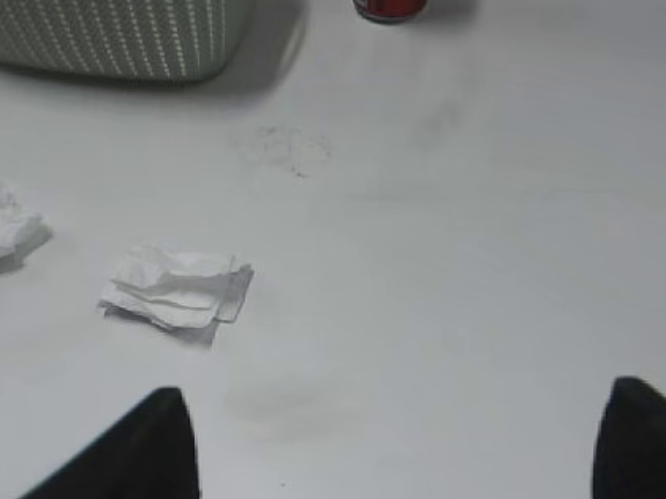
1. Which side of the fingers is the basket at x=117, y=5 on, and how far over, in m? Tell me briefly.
Looks like 0.126 m to the left.
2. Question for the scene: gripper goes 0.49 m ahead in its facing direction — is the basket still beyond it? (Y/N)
N.
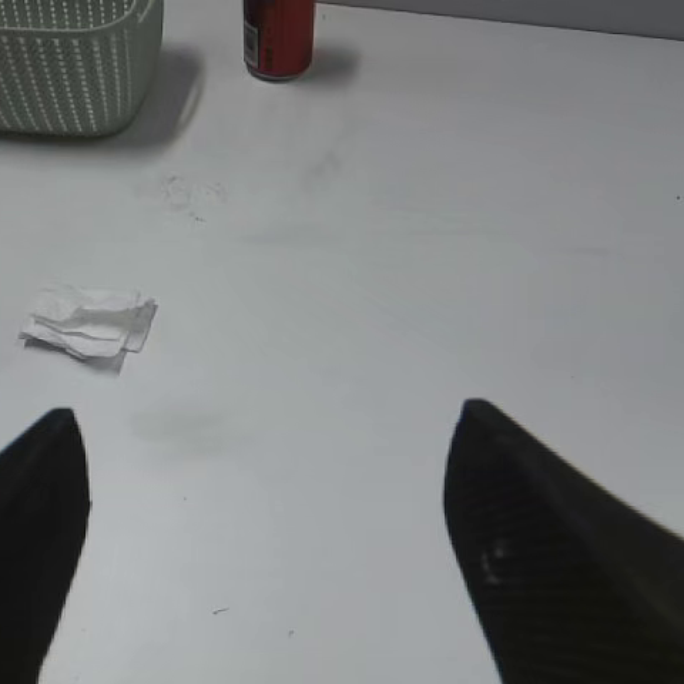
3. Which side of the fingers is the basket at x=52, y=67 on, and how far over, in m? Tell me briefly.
Looks like 0.108 m to the left.
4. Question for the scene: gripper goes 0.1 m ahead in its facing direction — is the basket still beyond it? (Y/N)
Y.
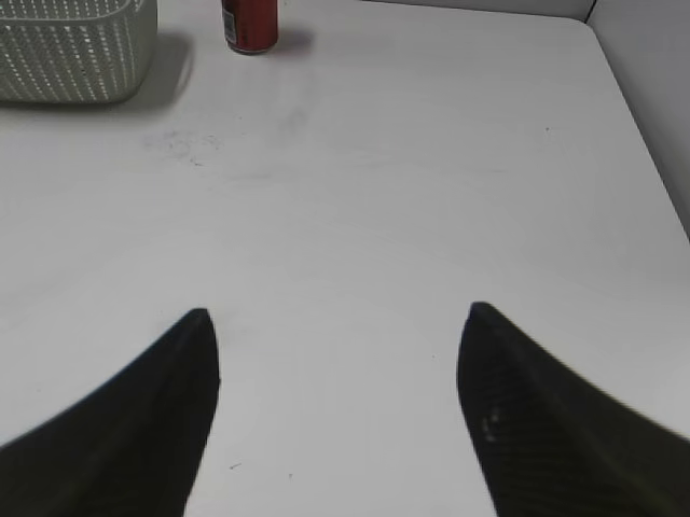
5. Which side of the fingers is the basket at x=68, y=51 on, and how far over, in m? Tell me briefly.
Looks like 0.171 m to the left.
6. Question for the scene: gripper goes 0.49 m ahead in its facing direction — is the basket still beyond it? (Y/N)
N.
